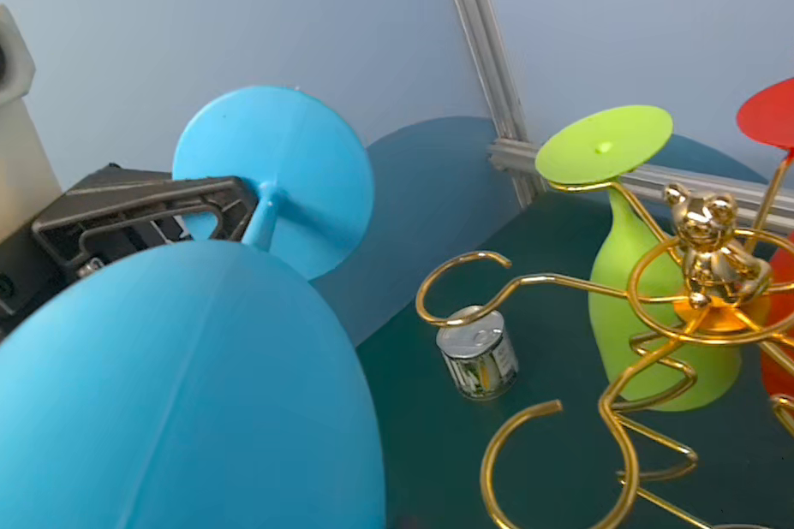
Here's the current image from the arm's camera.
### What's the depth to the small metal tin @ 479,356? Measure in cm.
roughly 60.6 cm

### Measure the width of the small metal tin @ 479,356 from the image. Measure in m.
roughly 0.071 m

